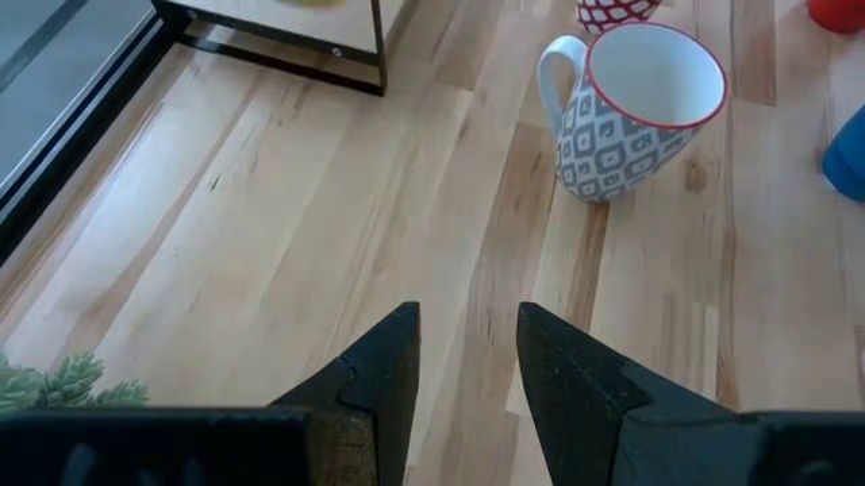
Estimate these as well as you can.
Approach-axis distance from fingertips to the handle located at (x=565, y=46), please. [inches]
8.3 inches
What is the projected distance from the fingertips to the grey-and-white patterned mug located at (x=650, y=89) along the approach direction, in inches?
8.7 inches
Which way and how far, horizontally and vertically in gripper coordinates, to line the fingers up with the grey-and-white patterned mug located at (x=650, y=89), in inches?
right by 5.4 inches, then up by 2.2 inches
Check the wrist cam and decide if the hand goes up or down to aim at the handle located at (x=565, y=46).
up
